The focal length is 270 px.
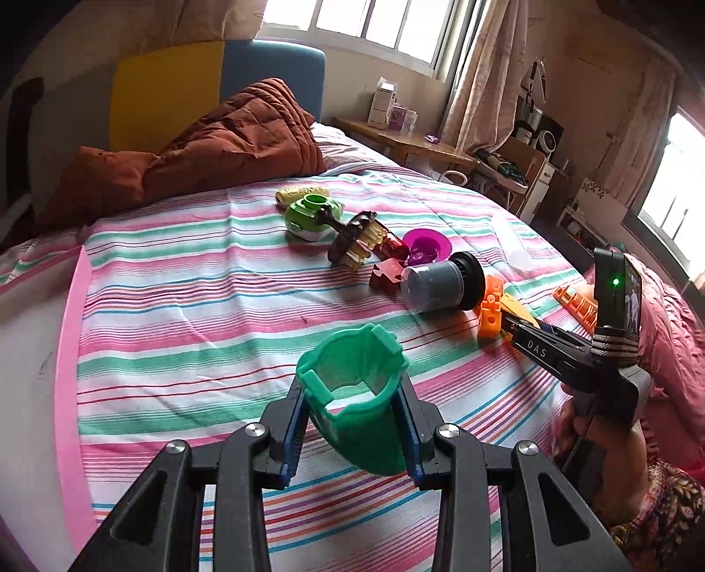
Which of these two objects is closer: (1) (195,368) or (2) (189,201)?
(1) (195,368)

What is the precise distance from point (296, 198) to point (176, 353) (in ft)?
0.788

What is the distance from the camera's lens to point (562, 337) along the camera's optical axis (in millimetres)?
212

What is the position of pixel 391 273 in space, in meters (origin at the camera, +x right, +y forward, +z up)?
(0.040, 0.255, 0.033)

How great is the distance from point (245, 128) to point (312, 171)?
0.151 meters

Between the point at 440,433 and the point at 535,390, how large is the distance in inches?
7.55

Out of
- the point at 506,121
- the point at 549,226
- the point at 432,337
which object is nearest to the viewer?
the point at 432,337

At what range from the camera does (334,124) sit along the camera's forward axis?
1050 millimetres

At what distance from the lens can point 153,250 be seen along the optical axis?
224 mm

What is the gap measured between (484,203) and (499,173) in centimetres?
111.3

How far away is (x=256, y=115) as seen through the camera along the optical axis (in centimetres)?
39.2

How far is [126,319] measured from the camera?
0.528 feet

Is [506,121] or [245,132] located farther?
[506,121]

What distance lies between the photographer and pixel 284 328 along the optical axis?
19.7cm

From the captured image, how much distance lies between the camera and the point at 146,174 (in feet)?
0.864

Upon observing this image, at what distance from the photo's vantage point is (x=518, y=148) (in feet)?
4.917

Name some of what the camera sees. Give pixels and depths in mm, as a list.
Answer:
- black cylinder (441,282): 220 mm
- striped bed (185,308): 187 mm
- brown quilt (212,141): 307 mm

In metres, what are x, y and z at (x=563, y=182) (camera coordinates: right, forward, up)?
(1.904, 1.658, 1.124)
